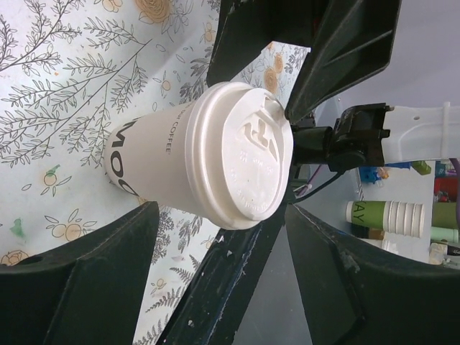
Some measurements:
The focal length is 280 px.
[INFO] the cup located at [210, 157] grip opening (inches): 3.2
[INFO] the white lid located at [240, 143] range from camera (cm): 15.1
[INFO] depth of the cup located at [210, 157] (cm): 14.1
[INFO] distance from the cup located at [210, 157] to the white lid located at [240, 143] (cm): 2.1
